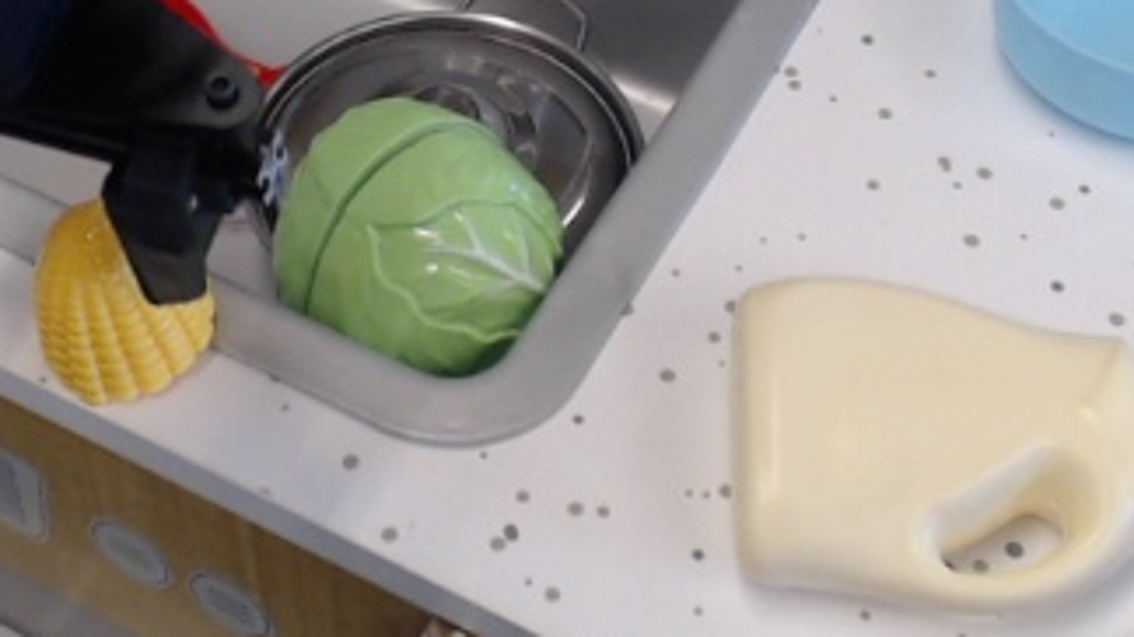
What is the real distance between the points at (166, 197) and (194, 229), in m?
0.013
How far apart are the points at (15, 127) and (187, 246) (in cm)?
3.7
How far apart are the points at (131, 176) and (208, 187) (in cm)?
1.6
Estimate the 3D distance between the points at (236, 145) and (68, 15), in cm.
3.5
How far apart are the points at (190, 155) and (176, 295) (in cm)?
4.8
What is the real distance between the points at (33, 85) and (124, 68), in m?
0.015
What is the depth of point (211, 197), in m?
0.366
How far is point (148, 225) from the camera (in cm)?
36.1
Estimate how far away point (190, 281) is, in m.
0.381
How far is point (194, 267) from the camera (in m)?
0.376
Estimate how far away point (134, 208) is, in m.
0.356
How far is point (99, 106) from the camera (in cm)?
34.2
